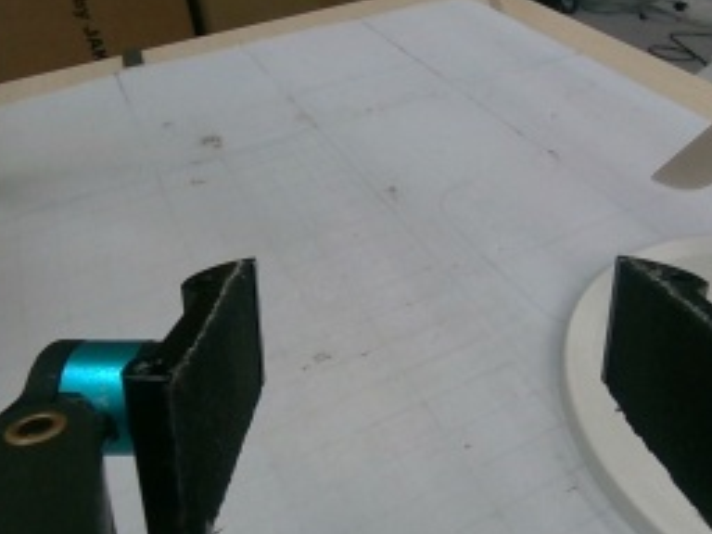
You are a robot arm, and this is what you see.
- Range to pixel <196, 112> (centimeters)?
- 50.8cm
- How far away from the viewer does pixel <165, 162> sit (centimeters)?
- 45.1cm
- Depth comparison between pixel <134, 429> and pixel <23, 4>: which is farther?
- pixel <23, 4>
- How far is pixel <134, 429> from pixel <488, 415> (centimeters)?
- 21.6cm
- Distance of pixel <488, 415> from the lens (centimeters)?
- 26.4cm
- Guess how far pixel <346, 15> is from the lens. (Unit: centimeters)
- 68.7cm
